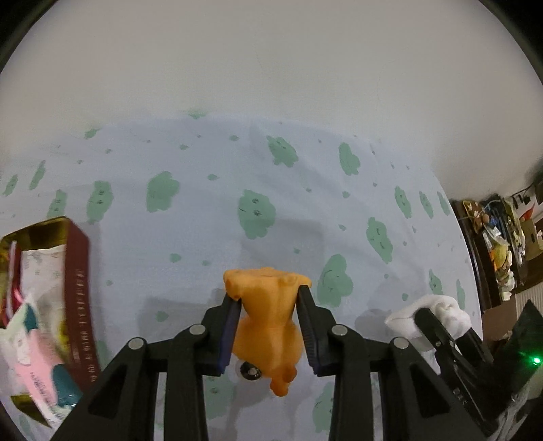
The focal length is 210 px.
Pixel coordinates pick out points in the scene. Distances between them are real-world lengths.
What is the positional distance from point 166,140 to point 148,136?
39mm

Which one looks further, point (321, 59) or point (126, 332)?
point (321, 59)

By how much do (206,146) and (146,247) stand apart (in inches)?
6.84

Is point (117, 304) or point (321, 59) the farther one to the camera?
point (321, 59)

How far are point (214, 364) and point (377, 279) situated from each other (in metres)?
0.247

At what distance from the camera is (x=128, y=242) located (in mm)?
203

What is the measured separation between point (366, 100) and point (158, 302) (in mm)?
430

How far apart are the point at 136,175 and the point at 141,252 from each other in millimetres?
118

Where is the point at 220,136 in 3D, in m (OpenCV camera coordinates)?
(-0.077, -0.154, 0.298)

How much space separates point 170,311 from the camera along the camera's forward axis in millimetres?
185

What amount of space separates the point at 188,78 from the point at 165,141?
11.0 centimetres

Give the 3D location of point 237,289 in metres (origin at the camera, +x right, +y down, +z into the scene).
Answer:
(-0.016, 0.029, 0.101)

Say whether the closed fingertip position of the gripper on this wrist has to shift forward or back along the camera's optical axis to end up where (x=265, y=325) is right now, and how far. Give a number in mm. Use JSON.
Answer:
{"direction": "back", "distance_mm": 31}

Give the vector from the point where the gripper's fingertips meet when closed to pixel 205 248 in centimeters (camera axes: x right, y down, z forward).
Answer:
(-6.9, -1.7, 9.2)

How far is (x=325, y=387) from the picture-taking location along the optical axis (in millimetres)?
176

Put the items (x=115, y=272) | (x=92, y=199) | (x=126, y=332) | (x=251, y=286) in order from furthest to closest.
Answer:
(x=92, y=199), (x=115, y=272), (x=126, y=332), (x=251, y=286)

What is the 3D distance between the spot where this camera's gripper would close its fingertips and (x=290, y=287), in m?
0.028

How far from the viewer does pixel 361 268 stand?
9.70 inches

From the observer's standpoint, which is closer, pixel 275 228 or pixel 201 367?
pixel 201 367

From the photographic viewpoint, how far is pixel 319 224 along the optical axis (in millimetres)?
262

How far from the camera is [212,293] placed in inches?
8.00

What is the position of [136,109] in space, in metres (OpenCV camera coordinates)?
(-0.227, -0.212, 0.256)

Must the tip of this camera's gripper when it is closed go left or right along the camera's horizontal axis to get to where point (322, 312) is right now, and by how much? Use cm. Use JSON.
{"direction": "right", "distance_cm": 2.5}

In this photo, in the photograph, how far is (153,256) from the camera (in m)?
0.204

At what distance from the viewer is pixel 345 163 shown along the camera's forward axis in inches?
12.82

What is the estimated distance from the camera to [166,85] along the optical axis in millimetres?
241

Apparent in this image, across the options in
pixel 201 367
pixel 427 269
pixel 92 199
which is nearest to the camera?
pixel 201 367
